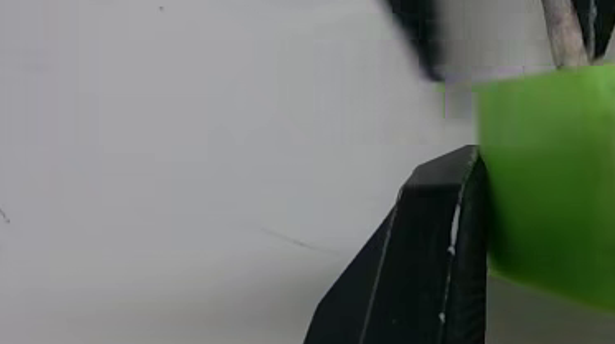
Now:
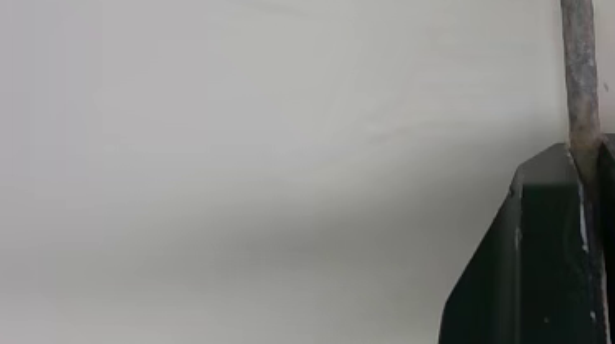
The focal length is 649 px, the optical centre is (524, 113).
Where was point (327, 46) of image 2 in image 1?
hidden
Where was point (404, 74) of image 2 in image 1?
hidden
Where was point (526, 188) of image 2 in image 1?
on the gripper
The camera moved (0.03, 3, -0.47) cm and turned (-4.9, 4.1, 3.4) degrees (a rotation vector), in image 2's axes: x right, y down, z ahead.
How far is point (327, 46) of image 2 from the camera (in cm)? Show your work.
In image 1: hidden, so can't triangulate
Estimated depth: about 10.4 cm
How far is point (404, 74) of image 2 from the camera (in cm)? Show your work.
In image 1: hidden, so can't triangulate
Estimated depth: about 10.3 cm
